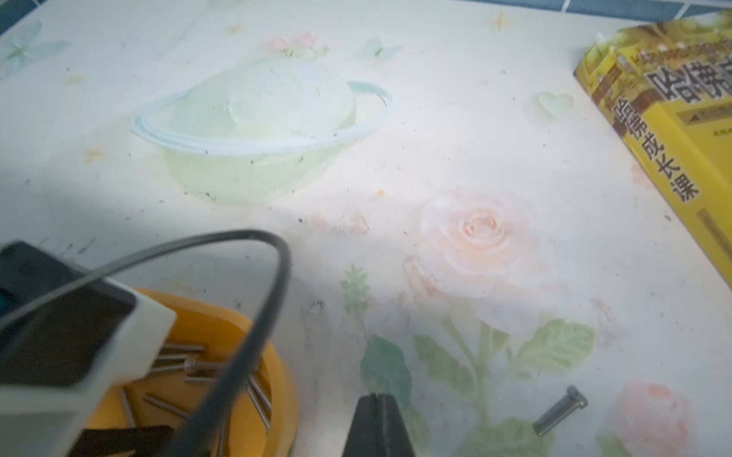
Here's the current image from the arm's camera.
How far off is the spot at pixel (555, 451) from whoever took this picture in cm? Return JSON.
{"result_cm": 16.6}

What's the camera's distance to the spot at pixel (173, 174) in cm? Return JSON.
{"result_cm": 28.8}

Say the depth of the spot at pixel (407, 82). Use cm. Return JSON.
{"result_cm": 32.8}

